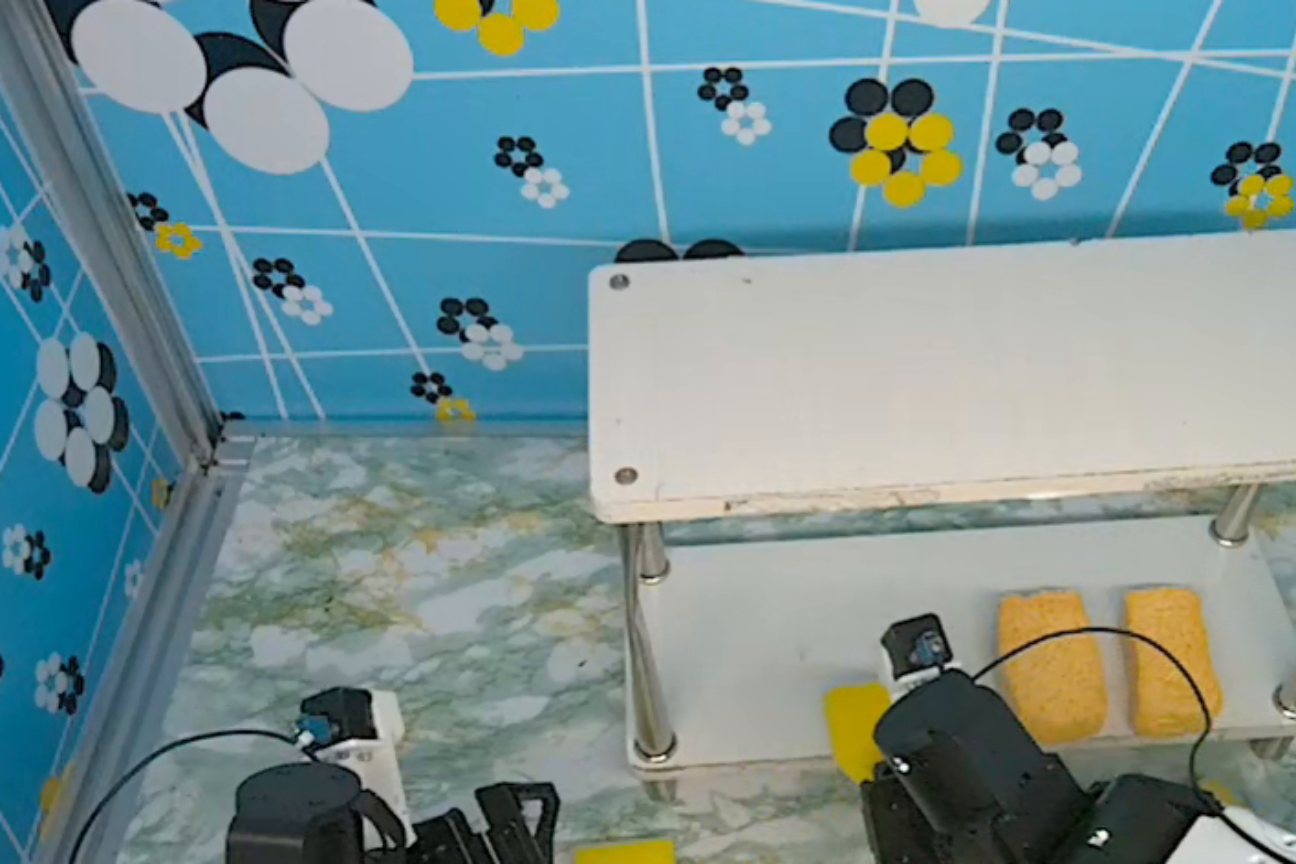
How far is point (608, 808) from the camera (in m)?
0.989
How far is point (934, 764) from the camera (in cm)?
65.4
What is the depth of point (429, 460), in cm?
120.3
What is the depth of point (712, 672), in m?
0.984
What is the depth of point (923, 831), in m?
0.749
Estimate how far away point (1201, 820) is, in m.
0.600
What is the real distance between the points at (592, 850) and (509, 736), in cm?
12.2
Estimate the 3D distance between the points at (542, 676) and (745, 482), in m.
0.405
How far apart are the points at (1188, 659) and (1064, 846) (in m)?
0.366
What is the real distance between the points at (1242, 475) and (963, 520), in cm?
43.5
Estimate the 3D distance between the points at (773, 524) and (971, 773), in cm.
54.1
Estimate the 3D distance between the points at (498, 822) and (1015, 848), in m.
0.279
